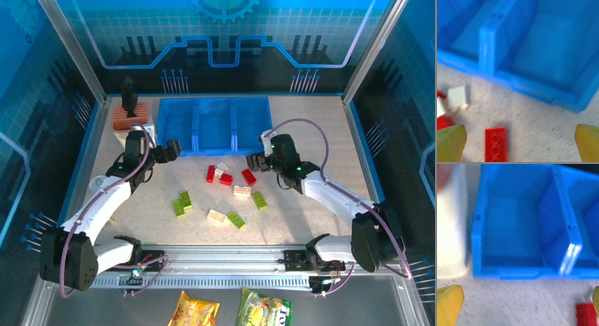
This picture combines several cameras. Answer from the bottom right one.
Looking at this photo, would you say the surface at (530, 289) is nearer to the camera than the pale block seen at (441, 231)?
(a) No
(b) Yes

a

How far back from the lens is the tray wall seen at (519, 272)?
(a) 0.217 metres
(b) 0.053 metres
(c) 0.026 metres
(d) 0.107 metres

a

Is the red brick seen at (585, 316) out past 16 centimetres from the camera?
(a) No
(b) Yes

b

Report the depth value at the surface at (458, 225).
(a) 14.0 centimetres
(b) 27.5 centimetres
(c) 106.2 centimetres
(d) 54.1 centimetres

a

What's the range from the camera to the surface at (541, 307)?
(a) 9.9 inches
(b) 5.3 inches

a

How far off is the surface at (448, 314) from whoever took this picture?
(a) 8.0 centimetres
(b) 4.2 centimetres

a

